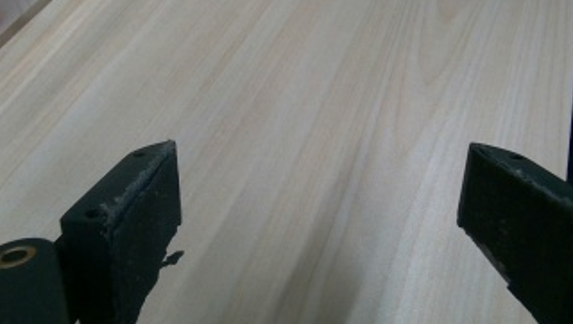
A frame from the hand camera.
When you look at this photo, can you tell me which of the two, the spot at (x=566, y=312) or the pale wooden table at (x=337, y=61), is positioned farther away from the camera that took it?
The pale wooden table at (x=337, y=61).
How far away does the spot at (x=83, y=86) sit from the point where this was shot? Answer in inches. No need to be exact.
6 in.
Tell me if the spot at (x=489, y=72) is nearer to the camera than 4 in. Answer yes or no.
No.
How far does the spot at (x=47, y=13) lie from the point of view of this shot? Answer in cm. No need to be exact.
15 cm.
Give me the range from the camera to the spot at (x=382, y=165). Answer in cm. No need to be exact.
15 cm.
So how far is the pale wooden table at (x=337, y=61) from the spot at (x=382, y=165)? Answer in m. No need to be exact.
0.05 m.
